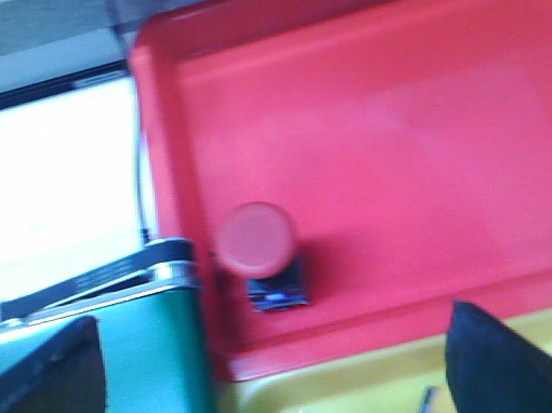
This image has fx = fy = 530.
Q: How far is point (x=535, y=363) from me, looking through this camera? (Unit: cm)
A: I'd estimate 9 cm.
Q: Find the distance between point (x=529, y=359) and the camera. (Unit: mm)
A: It's roughly 87 mm from the lens.
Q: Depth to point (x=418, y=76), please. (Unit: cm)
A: It's 36 cm away.
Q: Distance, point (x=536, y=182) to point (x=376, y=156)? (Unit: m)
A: I'd say 0.09 m.
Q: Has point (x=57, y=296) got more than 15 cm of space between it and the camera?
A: Yes.
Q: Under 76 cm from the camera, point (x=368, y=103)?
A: Yes.
